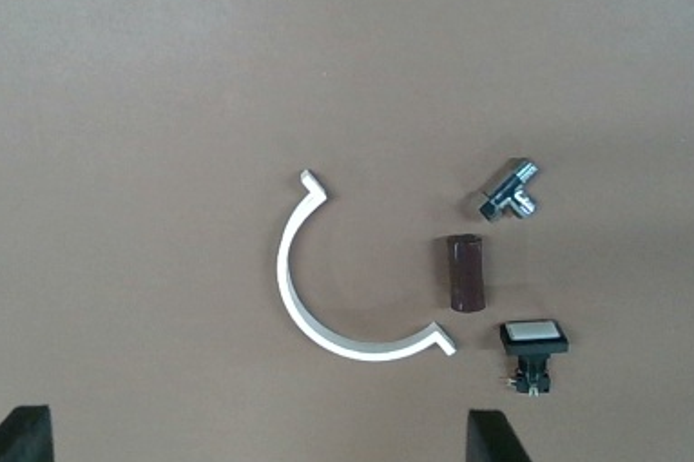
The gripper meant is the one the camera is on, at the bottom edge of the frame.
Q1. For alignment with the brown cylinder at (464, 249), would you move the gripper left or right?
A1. right

